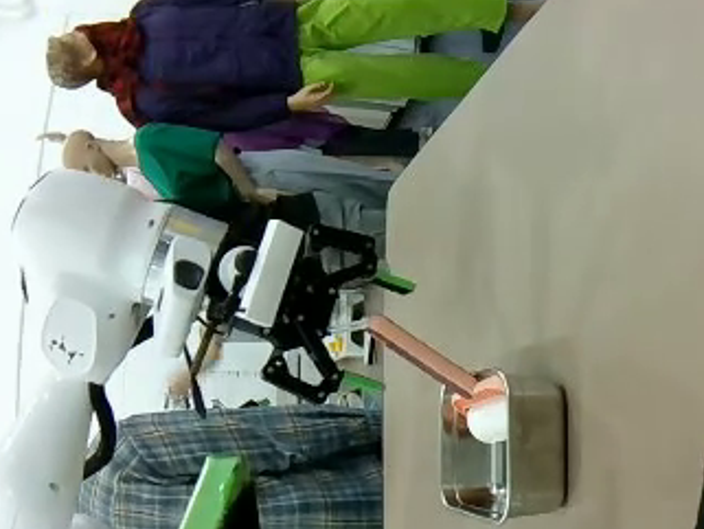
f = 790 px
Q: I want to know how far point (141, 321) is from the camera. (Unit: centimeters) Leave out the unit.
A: 65
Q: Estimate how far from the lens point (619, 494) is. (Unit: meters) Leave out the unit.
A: 0.53
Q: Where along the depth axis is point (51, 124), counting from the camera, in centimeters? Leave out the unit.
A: 504
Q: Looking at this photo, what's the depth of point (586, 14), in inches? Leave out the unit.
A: 25
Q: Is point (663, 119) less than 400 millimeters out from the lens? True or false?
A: False.
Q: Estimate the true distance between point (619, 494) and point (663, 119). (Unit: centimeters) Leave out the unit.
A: 27
